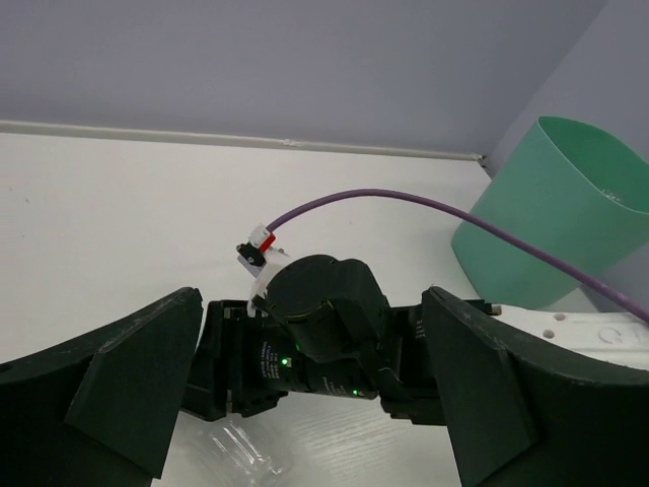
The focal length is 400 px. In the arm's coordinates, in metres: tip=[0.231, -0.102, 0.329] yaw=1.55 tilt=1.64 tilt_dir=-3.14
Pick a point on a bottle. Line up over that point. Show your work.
Bottle: at (238, 450)
Spot straight below the gripper: below the image
Error right in the image ~ 0.018 m
Error up in the image ~ 0.034 m
Image right, in the arm's axes = (cos(yaw), sin(yaw)) = (cos(1.55), sin(1.55)) = (0.021, 1.000)
Image up, in the arm's axes = (-sin(yaw), cos(yaw)) = (-1.000, 0.021)
Move = error right * image right + error up * image up = 0.018 * (0.021, 1.000) + 0.034 * (-1.000, 0.021) = (-0.034, 0.019) m
Target = tip + move = (0.231, -0.102) + (-0.034, 0.019) = (0.197, -0.083) m
Length of the move = sqrt((-0.034)**2 + 0.019**2) = 0.039 m
Lined up already (within 0.02 m)? 0.039 >= 0.02, so no
